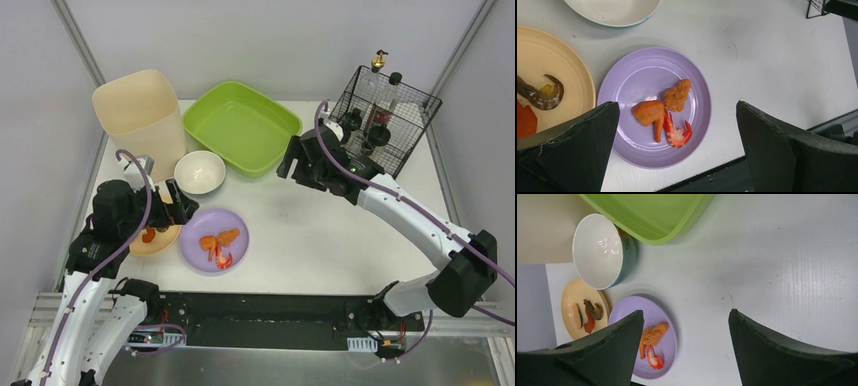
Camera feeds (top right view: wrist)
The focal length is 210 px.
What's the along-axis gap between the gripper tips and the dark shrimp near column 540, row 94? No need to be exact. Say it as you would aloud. Eighty-three millimetres.
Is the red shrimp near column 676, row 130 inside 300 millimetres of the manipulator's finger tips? Yep.
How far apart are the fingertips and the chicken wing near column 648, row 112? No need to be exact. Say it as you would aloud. One hundred eighty-eight millimetres.
